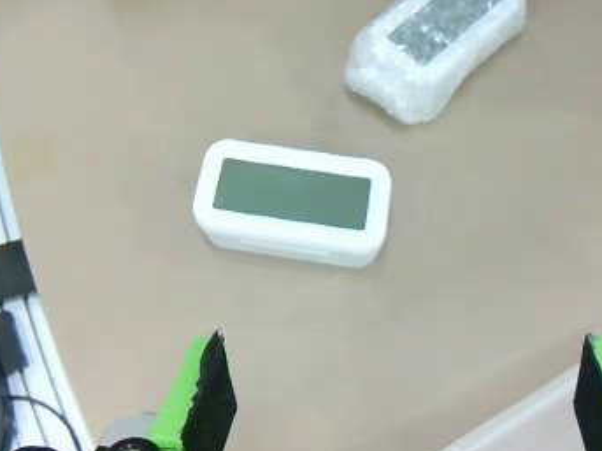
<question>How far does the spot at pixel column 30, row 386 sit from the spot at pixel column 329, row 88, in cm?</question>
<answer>About 41.2 centimetres.</answer>
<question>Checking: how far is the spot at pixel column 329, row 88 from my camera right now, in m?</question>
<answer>About 0.526 metres.</answer>
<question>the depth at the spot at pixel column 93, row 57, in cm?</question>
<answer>About 54.3 centimetres.</answer>
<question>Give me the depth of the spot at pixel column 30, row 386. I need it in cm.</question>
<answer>About 59.2 centimetres.</answer>
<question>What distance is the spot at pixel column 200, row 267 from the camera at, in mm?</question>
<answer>About 480 millimetres.</answer>
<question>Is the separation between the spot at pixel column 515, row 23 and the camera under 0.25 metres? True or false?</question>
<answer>False.</answer>
